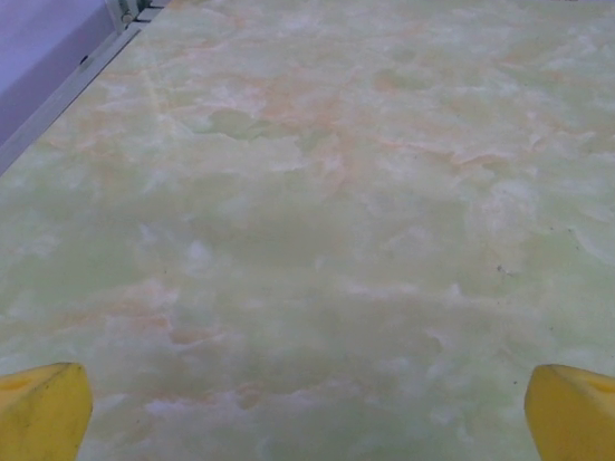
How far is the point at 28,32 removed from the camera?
0.34 meters

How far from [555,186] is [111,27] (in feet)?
1.38

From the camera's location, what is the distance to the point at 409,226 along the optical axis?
0.694ft

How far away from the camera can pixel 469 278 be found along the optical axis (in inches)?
7.54

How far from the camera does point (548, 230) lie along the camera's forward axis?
0.21 m

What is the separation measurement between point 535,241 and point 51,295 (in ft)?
0.72

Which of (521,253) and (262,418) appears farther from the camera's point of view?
(521,253)

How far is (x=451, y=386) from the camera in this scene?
0.16m

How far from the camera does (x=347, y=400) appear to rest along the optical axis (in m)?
0.16

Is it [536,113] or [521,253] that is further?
[536,113]

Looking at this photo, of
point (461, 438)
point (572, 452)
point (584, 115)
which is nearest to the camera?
point (572, 452)

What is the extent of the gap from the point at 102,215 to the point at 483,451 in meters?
0.20

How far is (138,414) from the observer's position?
158 mm

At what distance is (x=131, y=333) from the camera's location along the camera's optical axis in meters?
0.18

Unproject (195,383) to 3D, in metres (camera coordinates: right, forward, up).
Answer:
(-0.042, 0.165, -0.057)

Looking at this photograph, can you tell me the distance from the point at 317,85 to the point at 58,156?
16.7 cm

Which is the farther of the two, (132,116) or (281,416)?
(132,116)

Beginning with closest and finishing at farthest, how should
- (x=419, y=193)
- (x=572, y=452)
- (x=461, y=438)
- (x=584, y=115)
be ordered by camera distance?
(x=572, y=452) < (x=461, y=438) < (x=419, y=193) < (x=584, y=115)

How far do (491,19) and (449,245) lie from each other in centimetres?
24.2

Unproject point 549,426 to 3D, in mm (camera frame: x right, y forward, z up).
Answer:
(48, 88, -39)

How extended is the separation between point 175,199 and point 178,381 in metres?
0.10

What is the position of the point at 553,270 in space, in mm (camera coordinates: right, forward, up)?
(108, 193, -18)

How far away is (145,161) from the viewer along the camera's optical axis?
24.9 cm
